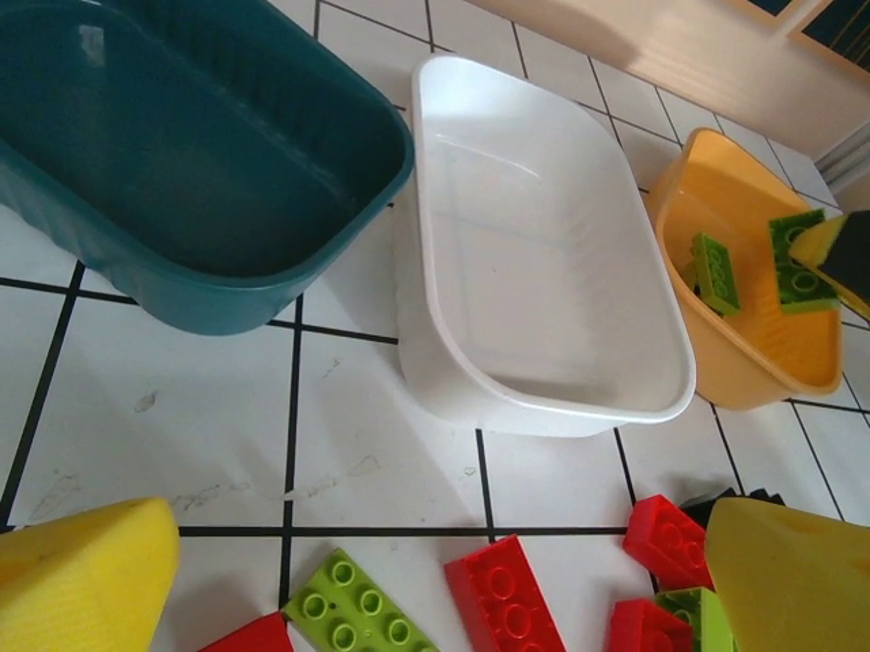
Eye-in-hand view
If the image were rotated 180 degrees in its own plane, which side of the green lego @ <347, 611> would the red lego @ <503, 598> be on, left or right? left
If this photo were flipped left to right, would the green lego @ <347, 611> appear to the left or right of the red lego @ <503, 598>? right
